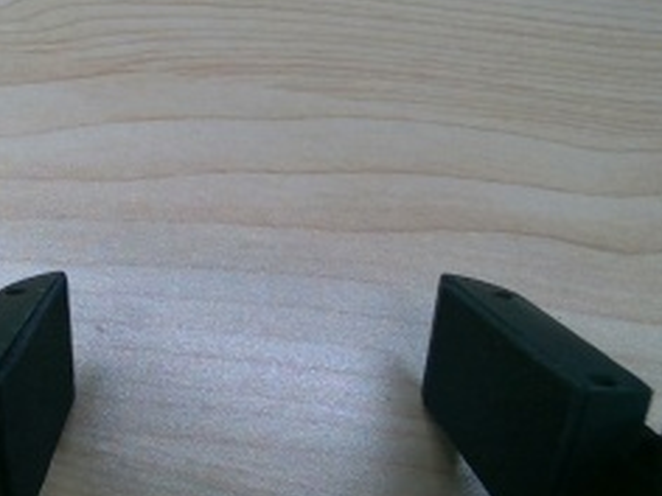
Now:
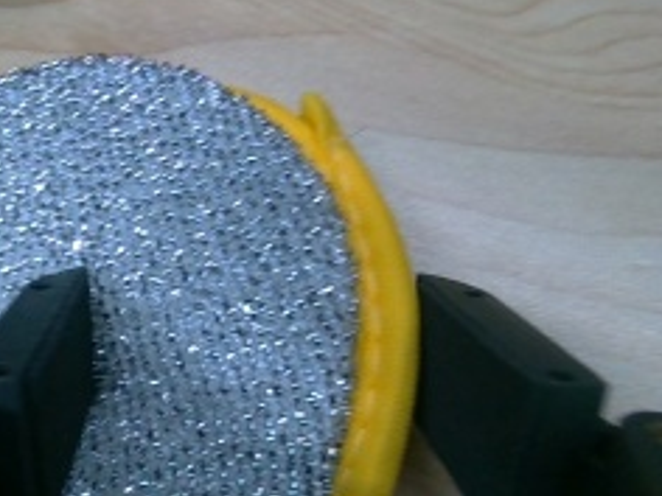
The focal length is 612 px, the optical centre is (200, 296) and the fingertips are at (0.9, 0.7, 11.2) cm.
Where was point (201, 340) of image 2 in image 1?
out of view
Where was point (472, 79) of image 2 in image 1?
out of view
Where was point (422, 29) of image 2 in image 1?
out of view
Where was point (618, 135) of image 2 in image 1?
[43, 68]
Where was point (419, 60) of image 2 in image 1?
out of view
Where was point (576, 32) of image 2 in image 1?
[13, 8]
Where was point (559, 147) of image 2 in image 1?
out of view
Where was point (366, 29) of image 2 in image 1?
out of view
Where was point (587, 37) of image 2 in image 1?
[21, 11]
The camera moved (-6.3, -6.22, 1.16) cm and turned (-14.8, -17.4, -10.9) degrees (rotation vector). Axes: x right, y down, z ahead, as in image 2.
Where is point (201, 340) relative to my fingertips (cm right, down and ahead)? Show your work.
Same point in image 1: out of view, so can't triangulate
Depth by eye ≈ 9.7 cm
Right of the camera = (x - centre x) · depth / focal length = (201 - 200) · 9.7 / 612 = 0.0 cm
Down from the camera = (y - centre y) · depth / focal length = (340 - 296) · 9.7 / 612 = 0.7 cm
From the fingertips = (right, down, depth) - fingertips = (0.0, 0.7, 9.7) - (0.9, 0.7, 11.2) = (-0.9, 0.0, -1.5) cm
Between the fingers? yes
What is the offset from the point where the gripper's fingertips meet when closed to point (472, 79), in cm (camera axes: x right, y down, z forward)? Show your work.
Same point in image 1: out of view, so can't triangulate
Depth by eye ≈ 12.9 cm
Right of the camera = (x - centre x) · depth / focal length = (472 - 200) · 12.9 / 612 = 5.7 cm
Down from the camera = (y - centre y) · depth / focal length = (79 - 296) · 12.9 / 612 = -4.6 cm
From the fingertips = (right, down, depth) - fingertips = (5.7, -4.6, 12.9) - (0.9, 0.7, 11.2) = (4.8, -5.3, 1.7) cm
Between the fingers? no
